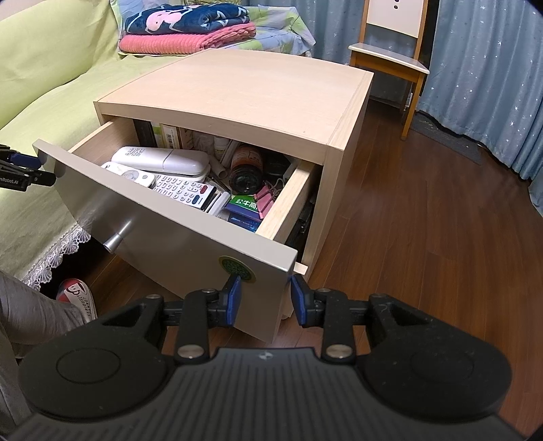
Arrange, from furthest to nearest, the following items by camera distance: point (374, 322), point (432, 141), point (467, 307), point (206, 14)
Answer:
point (432, 141) → point (206, 14) → point (467, 307) → point (374, 322)

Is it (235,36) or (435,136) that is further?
(435,136)

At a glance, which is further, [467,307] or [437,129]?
[437,129]

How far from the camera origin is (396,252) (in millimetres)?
737

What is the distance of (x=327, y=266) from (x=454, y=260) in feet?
1.596

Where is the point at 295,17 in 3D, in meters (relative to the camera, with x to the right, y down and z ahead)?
(0.188, -1.257, 1.239)

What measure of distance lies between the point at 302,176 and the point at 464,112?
1.761 metres

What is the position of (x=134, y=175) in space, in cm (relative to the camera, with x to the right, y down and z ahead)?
(-18.4, -5.9, 32.5)

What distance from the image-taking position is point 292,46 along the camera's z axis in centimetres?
129.0

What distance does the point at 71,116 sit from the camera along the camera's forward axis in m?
0.455

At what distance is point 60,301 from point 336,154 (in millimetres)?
676

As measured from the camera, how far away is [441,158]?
114.9 cm

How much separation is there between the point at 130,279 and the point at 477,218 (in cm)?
136.6

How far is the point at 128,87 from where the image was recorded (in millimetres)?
361

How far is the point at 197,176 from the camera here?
35.1 cm

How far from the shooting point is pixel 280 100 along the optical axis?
29.4cm

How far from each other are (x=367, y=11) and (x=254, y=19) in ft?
2.336

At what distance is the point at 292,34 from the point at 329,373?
1.684 meters

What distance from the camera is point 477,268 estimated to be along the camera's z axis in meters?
0.680

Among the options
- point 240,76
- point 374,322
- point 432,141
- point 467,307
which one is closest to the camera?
point 374,322

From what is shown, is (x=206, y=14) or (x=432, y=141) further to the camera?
(x=432, y=141)

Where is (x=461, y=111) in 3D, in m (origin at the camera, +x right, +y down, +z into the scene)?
(1.322, -0.715, 1.236)

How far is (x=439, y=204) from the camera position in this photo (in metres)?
0.902
